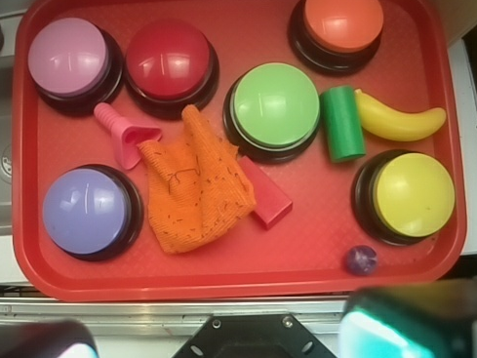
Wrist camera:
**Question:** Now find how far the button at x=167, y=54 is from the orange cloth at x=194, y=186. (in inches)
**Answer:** I'd say 4.3 in.

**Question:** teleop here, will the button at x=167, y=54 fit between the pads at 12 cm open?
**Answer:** Yep.

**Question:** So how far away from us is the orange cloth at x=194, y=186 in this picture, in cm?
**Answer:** Depth: 26.6 cm.

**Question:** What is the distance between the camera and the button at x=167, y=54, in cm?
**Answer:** Roughly 25.6 cm from the viewpoint.

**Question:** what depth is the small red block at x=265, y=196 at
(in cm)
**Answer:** About 27.3 cm from the camera.

